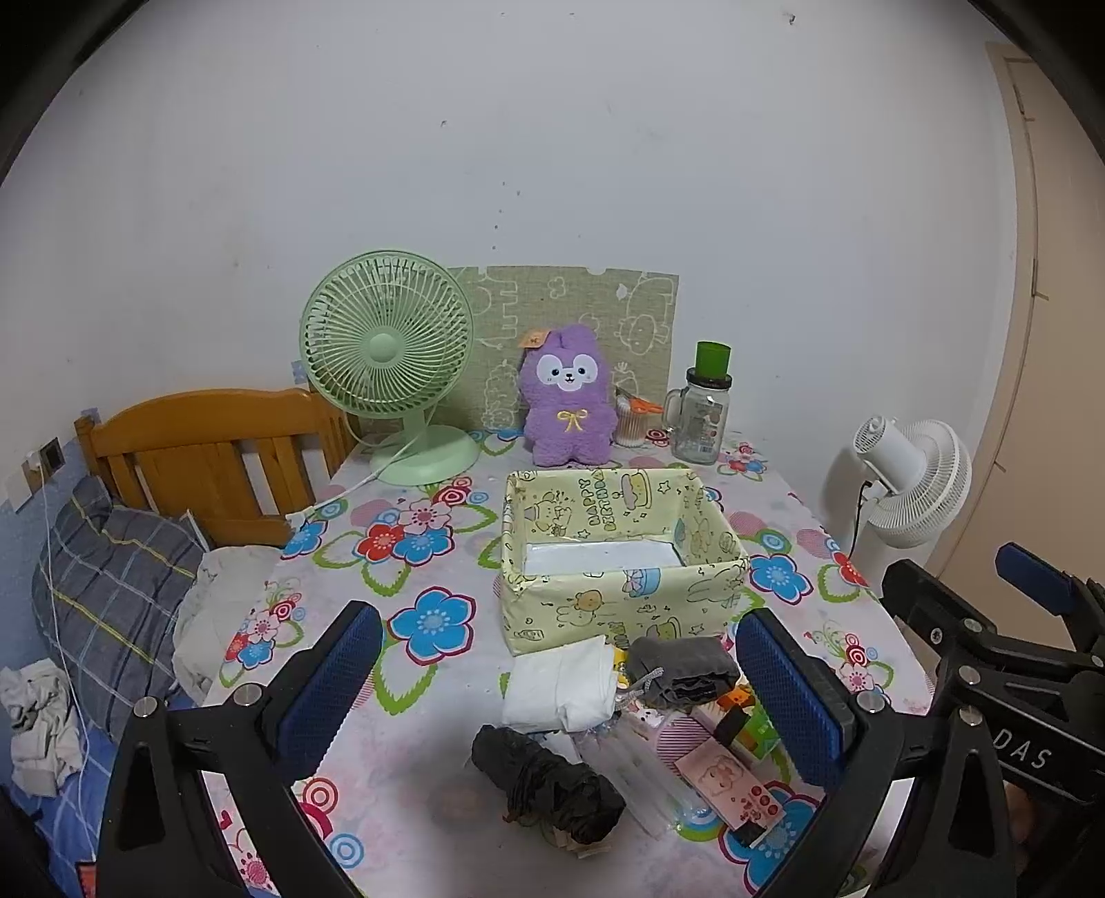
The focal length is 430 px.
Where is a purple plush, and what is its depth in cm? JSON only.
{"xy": [567, 397], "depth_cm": 60.5}
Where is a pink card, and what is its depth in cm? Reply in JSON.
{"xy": [728, 780], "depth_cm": 23.0}
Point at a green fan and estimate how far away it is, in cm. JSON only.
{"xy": [387, 360], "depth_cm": 44.4}
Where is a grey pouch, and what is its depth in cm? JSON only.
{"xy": [681, 666], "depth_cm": 26.5}
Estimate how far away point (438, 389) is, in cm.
51.4
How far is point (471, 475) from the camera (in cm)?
60.8
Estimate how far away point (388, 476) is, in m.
0.585
